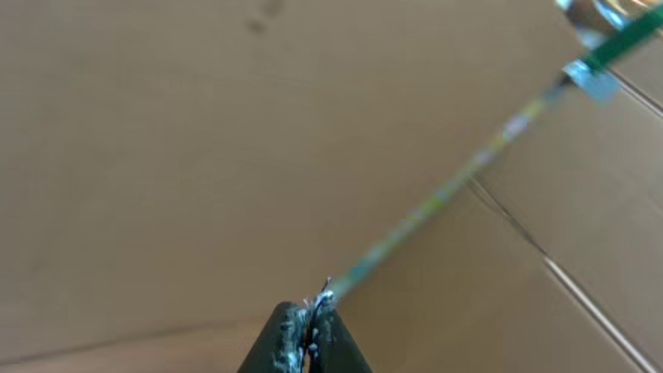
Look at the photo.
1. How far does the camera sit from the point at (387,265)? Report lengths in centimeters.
109.2 cm
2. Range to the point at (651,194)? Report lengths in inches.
32.9 in
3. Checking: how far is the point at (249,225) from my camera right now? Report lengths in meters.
0.700 m
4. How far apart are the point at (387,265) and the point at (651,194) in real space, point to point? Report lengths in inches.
20.1 in
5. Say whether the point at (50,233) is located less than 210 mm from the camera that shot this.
no
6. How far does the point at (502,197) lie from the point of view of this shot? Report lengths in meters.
0.966 m
